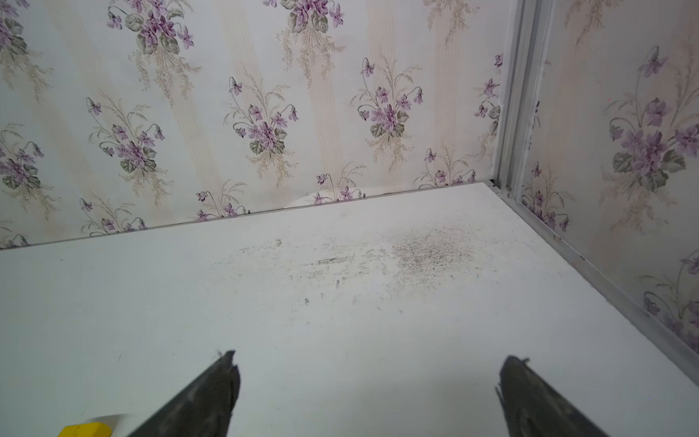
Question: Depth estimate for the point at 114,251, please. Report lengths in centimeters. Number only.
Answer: 46.1

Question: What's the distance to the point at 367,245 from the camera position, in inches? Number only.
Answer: 15.1

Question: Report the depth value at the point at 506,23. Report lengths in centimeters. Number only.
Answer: 42.9

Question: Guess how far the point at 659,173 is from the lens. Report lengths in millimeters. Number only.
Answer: 250

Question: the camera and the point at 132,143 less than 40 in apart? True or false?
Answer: true

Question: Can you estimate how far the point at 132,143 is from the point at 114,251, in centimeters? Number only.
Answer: 17.7

